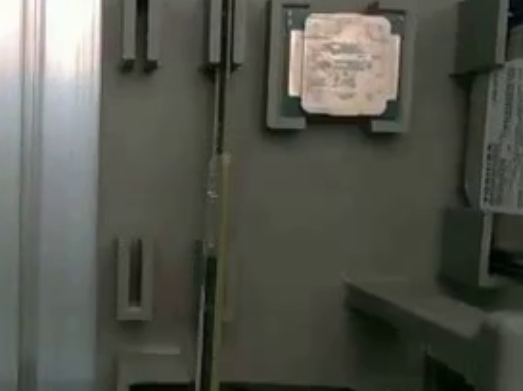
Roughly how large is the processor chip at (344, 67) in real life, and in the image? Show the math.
Physical span: about 4.3 cm
Opposite edges: (344, 14), (344, 115)
Apparent span = 115 - 14 = 101 px
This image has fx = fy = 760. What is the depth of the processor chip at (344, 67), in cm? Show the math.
Distance = focal length * physical span / apparent span = 760 * 4.3 / 101 = 32.4 cm
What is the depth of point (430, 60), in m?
0.342
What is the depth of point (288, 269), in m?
0.348
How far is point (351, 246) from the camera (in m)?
0.349
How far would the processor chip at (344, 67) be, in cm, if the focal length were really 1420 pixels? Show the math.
Distance = focal length * physical span / apparent span = 1420 * 4.3 / 101 = 60.5 cm
